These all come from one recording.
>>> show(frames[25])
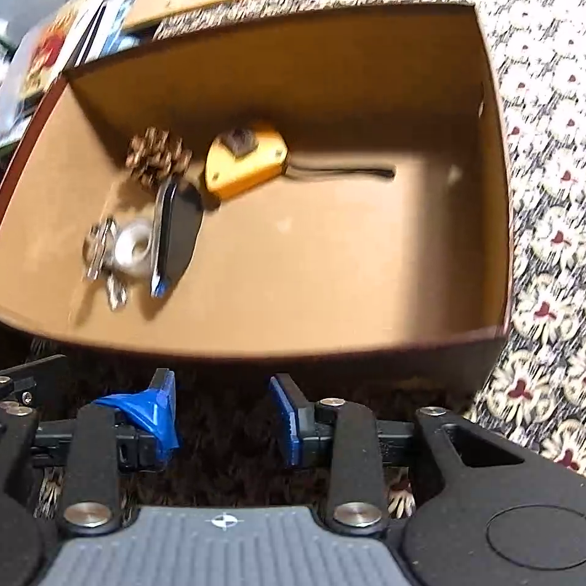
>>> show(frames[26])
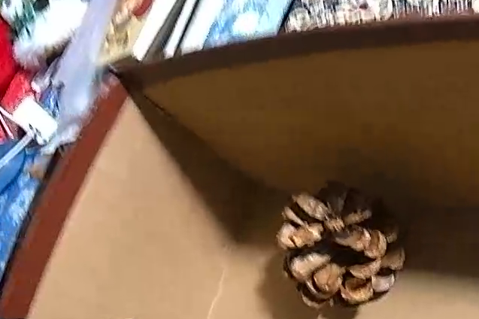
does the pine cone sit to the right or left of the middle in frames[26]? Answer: Right
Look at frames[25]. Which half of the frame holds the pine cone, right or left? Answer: Left
